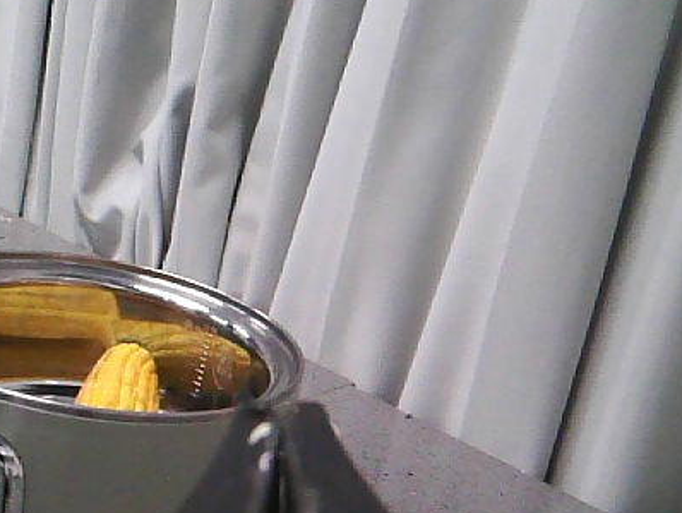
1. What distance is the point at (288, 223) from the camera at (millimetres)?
910 millimetres
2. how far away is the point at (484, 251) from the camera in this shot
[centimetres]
77.0 centimetres
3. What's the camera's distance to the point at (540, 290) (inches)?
29.0 inches
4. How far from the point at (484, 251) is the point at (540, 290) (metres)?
0.063 metres
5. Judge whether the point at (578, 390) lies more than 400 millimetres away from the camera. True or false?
true
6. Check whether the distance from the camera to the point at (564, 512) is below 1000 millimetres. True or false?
true
